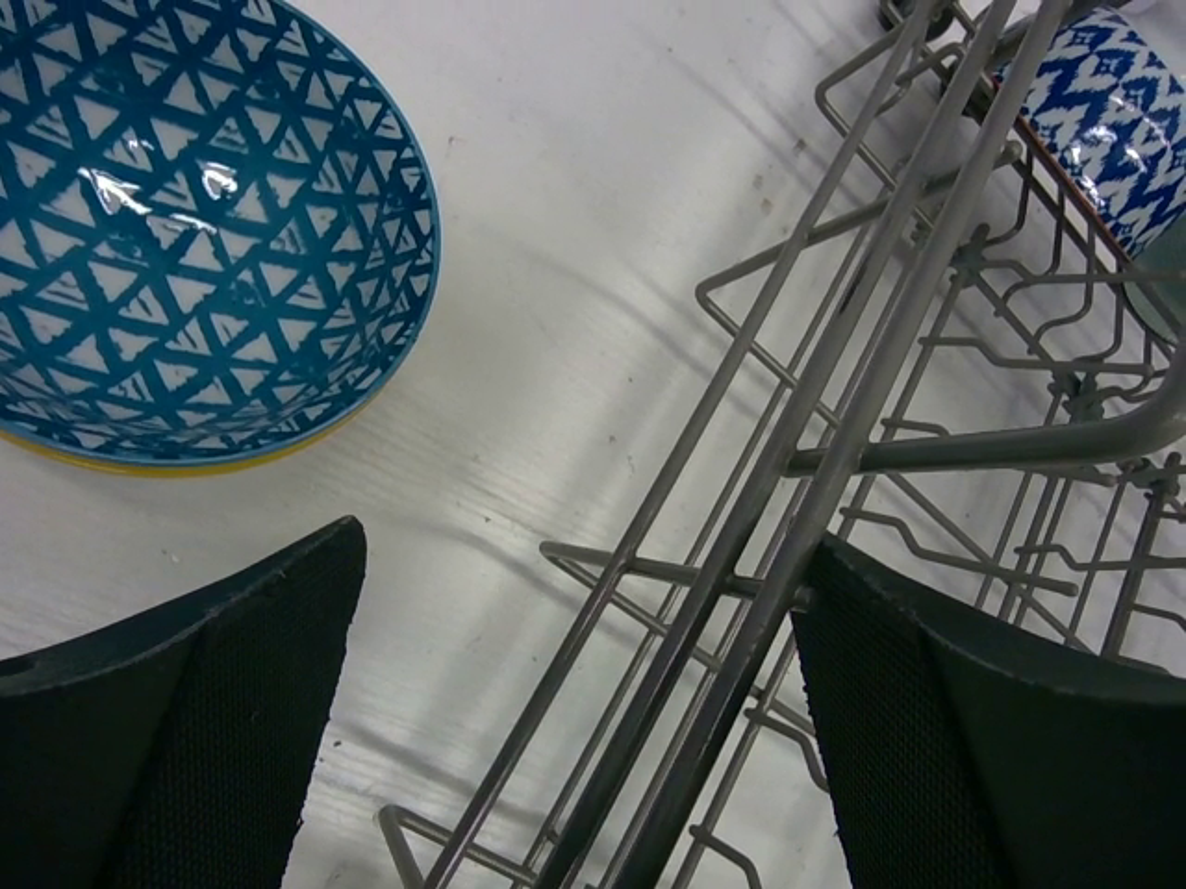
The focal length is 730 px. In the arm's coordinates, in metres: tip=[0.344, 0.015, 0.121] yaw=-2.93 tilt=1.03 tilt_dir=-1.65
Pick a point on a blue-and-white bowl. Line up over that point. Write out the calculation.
Blue-and-white bowl: pixel (1105, 102)
Where the gripper would land: (430, 556)
Gap right in the image ≈ 0.212 m
Gap up in the image ≈ 0.165 m
Image right, in the arm's axes = (cos(yaw), sin(yaw)) = (cos(-2.93), sin(-2.93)) = (-0.978, -0.210)
Image up, in the arm's axes = (-sin(yaw), cos(yaw)) = (0.210, -0.978)
Move = gap right × image right + gap up × image up = 0.212 × (-0.978, -0.210) + 0.165 × (0.210, -0.978) = (-0.173, -0.206) m
Goal = tip + move = (0.344, 0.015) + (-0.173, -0.206) = (0.171, -0.191) m
Distance to move = √((-0.173)² + (-0.206)²) = 0.269 m
Lined up before moving (within 0.02 m)? 0.269 ≥ 0.02, so no
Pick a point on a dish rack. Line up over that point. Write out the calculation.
Dish rack: pixel (994, 286)
Where the gripper would land: (430, 556)
Gap right in the image ≈ 0.279 m
Gap up in the image ≈ 0.136 m
Image right, in the arm's axes = (cos(yaw), sin(yaw)) = (cos(-2.93), sin(-2.93)) = (-0.978, -0.210)
Image up, in the arm's axes = (-sin(yaw), cos(yaw)) = (0.210, -0.978)
Move = gap right × image right + gap up × image up = 0.279 × (-0.978, -0.210) + 0.136 × (0.210, -0.978) = (-0.244, -0.192) m
Goal = tip + move = (0.344, 0.015) + (-0.244, -0.192) = (0.100, -0.177) m
Distance to move = √((-0.244)² + (-0.192)²) = 0.310 m
Lined up before moving (within 0.02 m)? 0.310 ≥ 0.02, so no
